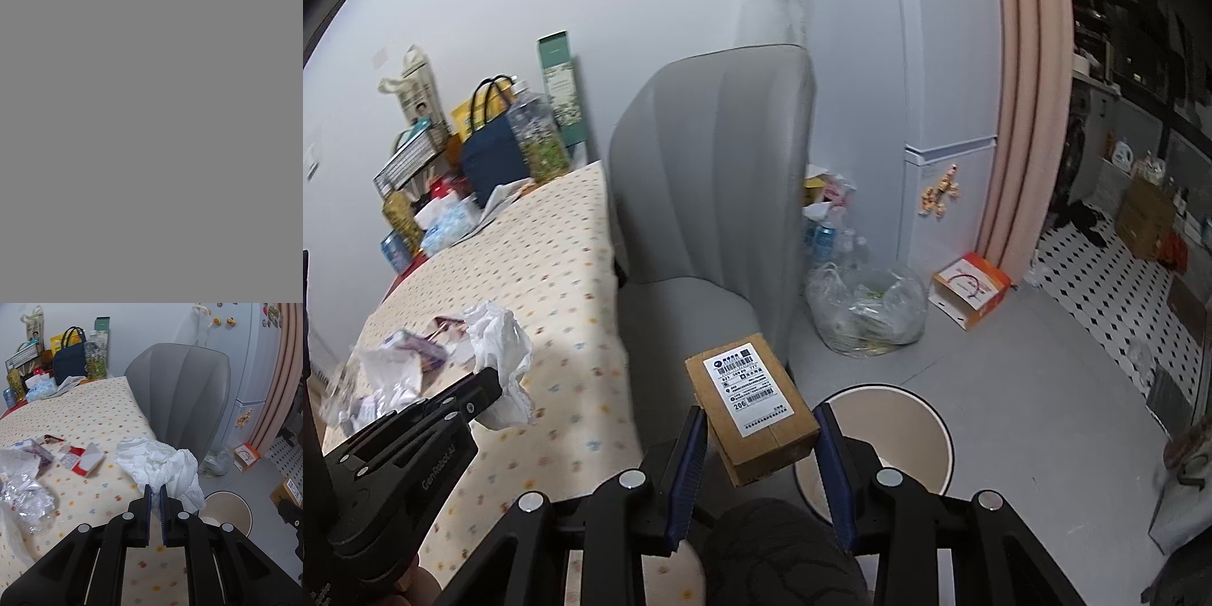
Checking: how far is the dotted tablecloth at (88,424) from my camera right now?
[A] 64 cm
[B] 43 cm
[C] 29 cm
C
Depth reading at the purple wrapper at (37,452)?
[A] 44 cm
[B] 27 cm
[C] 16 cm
C
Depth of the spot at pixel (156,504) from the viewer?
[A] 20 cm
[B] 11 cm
B
